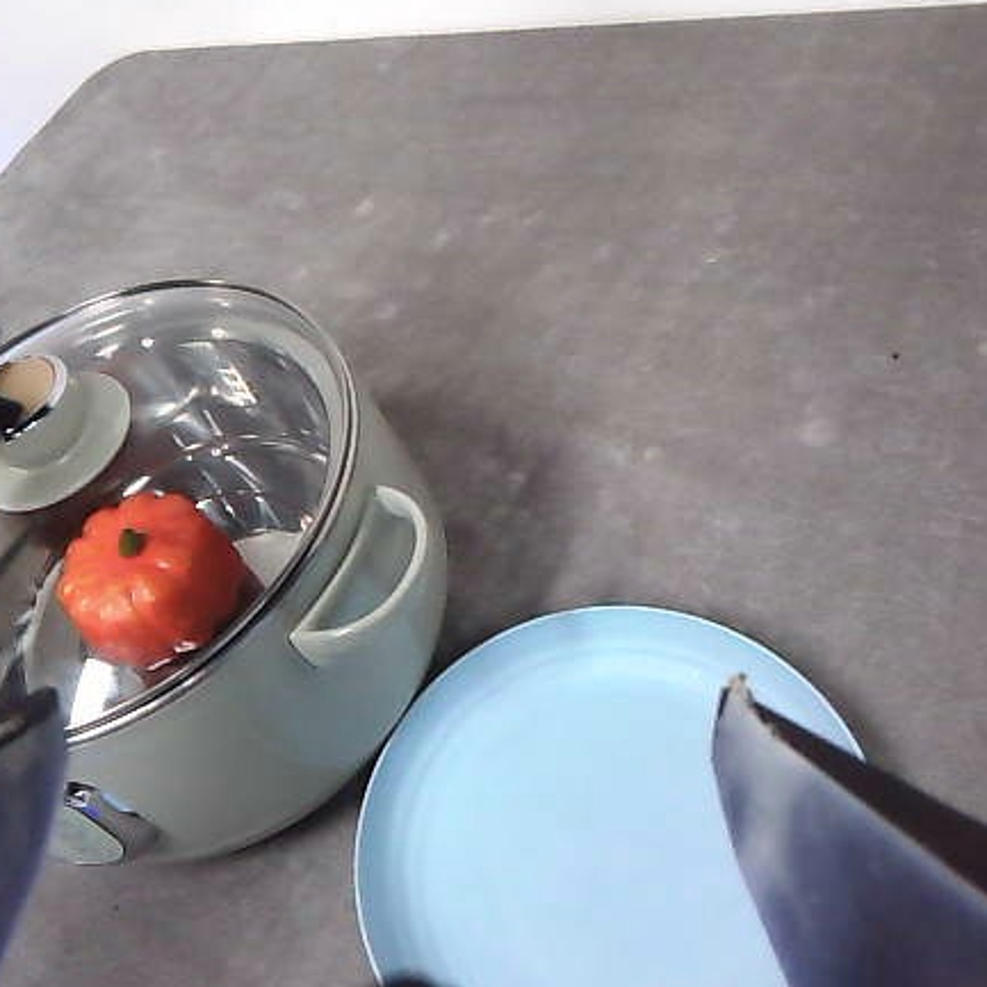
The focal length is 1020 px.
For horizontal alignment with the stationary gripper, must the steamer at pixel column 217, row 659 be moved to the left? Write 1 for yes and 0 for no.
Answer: 0
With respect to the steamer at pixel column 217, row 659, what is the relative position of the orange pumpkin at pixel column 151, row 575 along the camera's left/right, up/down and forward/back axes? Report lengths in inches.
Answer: left by 1.7 inches; up by 1.0 inches; forward by 3.3 inches
